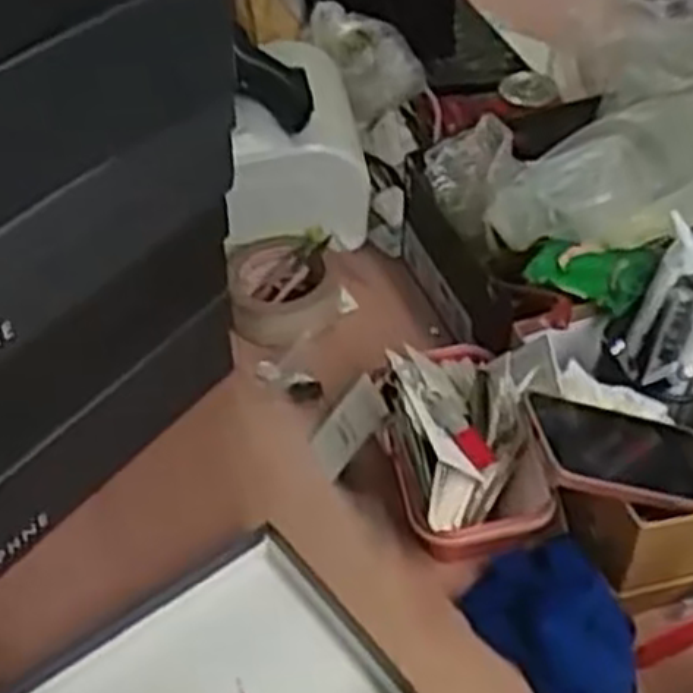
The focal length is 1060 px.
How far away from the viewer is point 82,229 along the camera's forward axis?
0.646 metres

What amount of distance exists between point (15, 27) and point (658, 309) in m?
0.492

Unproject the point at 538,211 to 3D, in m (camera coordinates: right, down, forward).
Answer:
(0.149, -0.105, 0.832)

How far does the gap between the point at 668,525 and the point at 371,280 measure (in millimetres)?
400

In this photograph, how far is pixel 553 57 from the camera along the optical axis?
113.7cm

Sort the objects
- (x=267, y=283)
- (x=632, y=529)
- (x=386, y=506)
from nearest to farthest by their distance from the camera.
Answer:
(x=632, y=529) < (x=386, y=506) < (x=267, y=283)

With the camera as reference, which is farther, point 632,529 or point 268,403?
point 268,403

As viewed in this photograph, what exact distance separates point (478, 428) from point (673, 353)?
0.151m

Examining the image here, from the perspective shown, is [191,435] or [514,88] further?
[514,88]

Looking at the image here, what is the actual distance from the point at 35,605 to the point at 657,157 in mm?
577

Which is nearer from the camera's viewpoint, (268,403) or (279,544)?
(279,544)

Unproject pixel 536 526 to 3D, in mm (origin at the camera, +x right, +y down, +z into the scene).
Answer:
(129, 122, 740)

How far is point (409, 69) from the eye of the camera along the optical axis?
1080mm

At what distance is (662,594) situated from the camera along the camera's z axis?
28.97 inches

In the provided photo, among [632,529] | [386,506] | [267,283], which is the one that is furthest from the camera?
[267,283]

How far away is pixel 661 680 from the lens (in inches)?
28.91

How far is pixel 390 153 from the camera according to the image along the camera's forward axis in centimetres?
111.6

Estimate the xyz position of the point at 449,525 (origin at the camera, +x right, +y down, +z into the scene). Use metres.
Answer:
(0.066, 0.116, 0.705)

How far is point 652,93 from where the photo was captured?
90.6 cm

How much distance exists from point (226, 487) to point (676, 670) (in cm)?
34.9

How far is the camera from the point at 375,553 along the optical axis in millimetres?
811

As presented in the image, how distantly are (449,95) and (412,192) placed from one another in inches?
8.33

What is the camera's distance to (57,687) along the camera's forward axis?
704 millimetres
